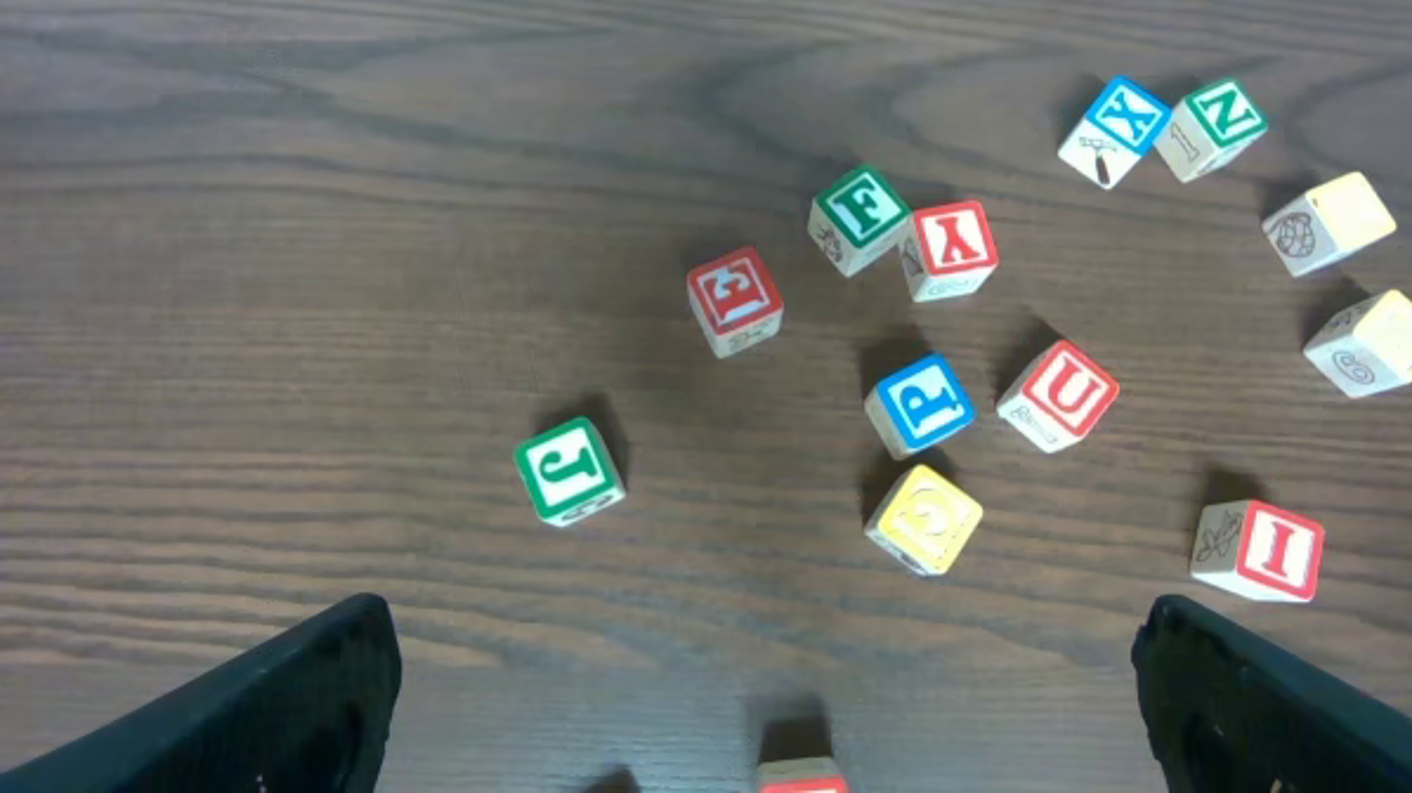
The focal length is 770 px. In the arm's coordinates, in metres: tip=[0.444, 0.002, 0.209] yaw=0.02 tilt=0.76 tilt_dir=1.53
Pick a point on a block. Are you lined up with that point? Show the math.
Block: pixel (1257, 555)
Spot straight below the gripper: (726, 618)
Error right in the image ≈ 0.198 m
Error up in the image ≈ 0.023 m
Image right, in the arm's axes = (cos(yaw), sin(yaw)) = (cos(0.02), sin(0.02)) = (1.000, 0.020)
Image up, in the arm's axes = (-sin(yaw), cos(yaw)) = (-0.020, 1.000)
Move = error right * image right + error up * image up = 0.198 * (1.000, 0.020) + 0.023 * (-0.020, 1.000) = (0.198, 0.027) m
Target = tip + move = (0.444, 0.002) + (0.198, 0.027) = (0.642, 0.029) m
Length of the move = sqrt(0.198^2 + 0.027^2) = 0.200 m
Lined up (within 0.02 m)? 0.200 >= 0.02, so no
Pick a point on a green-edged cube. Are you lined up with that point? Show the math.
Green-edged cube: pixel (563, 461)
Spot straight below the gripper: (726, 618)
Error right in the image ≈ -0.062 m
Error up in the image ≈ 0.056 m
Image right, in the arm's axes = (cos(yaw), sin(yaw)) = (cos(0.02), sin(0.02)) = (1.000, 0.020)
Image up, in the arm's axes = (-sin(yaw), cos(yaw)) = (-0.020, 1.000)
Move = error right * image right + error up * image up = -0.062 * (1.000, 0.020) + 0.056 * (-0.020, 1.000) = (-0.063, 0.055) m
Target = tip + move = (0.444, 0.002) + (-0.063, 0.055) = (0.381, 0.057) m
Length of the move = sqrt((-0.063)^2 + 0.055^2) = 0.084 m
Lined up (within 0.02 m)? 0.084 >= 0.02, so no
